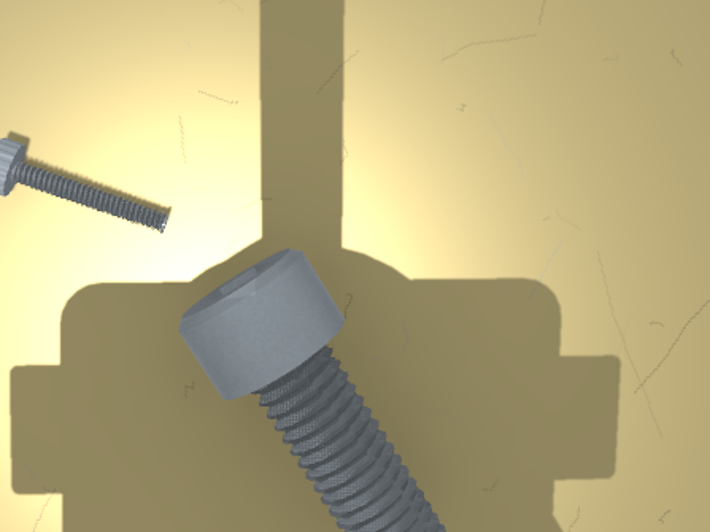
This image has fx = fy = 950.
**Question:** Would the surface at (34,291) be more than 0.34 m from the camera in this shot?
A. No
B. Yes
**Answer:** A

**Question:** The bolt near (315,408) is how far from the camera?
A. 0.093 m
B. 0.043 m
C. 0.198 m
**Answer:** C

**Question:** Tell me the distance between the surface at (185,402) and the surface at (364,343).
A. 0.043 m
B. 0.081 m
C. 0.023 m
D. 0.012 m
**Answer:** A

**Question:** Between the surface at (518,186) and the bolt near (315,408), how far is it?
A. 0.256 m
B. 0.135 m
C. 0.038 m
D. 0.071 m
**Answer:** D

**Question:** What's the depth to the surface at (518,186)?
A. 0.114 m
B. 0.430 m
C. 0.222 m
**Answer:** C

